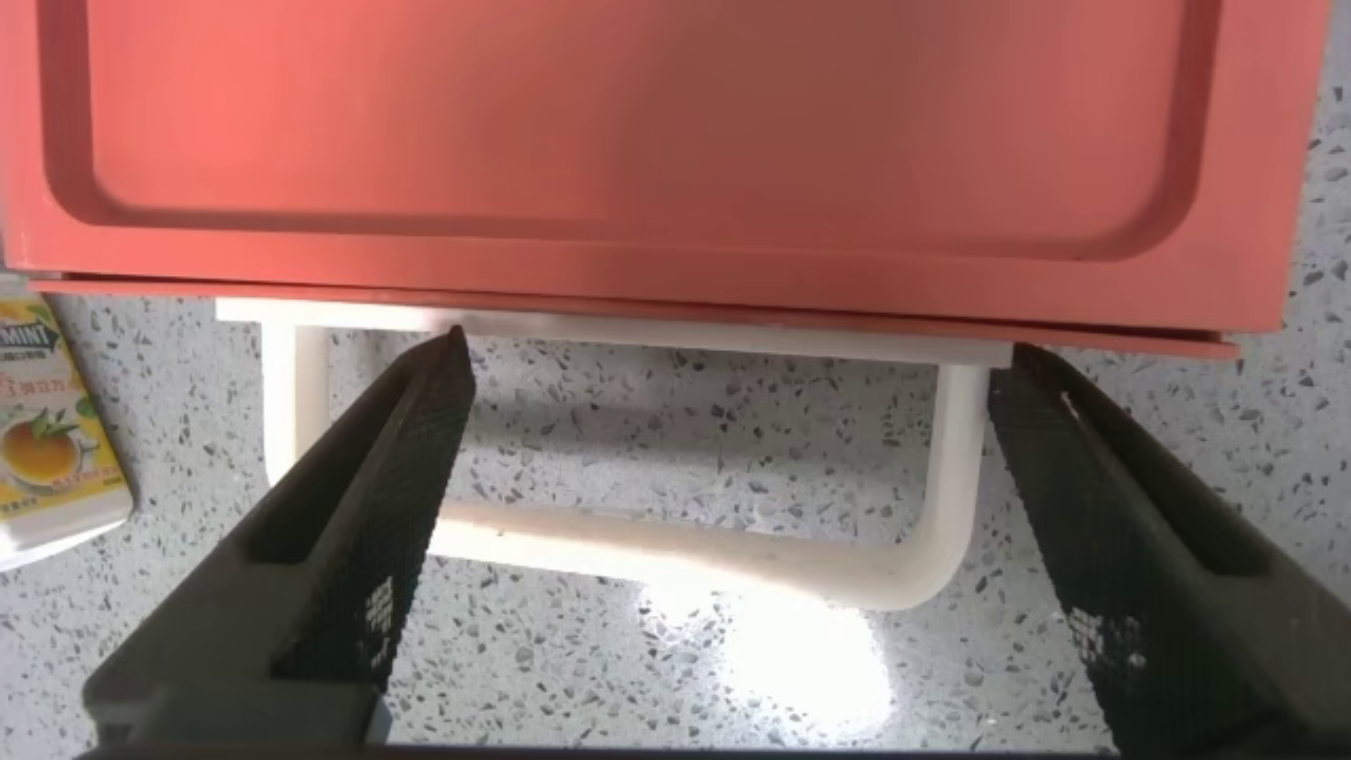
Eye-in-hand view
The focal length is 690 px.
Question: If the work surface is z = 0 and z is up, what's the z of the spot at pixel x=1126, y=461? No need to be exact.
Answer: It's 0.08 meters up.

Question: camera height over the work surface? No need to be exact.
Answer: It's 0.17 meters up.

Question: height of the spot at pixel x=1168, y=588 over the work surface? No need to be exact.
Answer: Its height is 0.09 meters.

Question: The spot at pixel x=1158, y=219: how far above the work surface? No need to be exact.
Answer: Its height is 0.07 meters.

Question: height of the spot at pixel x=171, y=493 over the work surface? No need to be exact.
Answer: It's 0.00 meters up.

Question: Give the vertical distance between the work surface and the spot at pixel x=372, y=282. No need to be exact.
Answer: It's 0.08 meters up.

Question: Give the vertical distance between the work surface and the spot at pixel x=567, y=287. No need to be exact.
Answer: It's 0.08 meters up.

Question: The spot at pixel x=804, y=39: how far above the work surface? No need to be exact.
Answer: Its height is 0.07 meters.

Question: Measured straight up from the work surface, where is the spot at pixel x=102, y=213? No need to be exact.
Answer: It's 0.08 meters up.

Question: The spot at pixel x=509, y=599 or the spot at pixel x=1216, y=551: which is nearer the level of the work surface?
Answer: The spot at pixel x=509, y=599 is lower.

